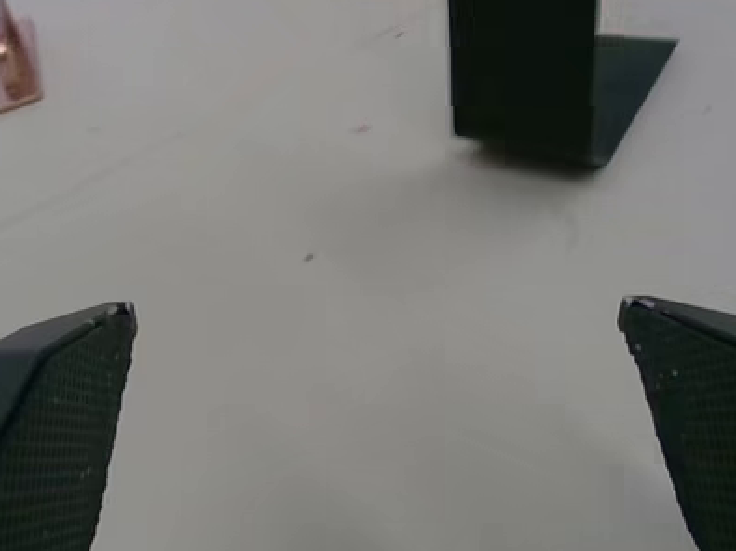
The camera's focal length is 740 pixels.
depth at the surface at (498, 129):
0.265m.
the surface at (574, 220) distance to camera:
0.262m.
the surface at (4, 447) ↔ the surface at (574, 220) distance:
0.228m.
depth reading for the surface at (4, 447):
0.063m.
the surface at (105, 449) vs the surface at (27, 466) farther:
The surface at (105, 449).
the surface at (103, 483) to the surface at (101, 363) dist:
0.014m.
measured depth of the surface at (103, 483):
0.087m.
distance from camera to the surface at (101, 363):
0.089m.
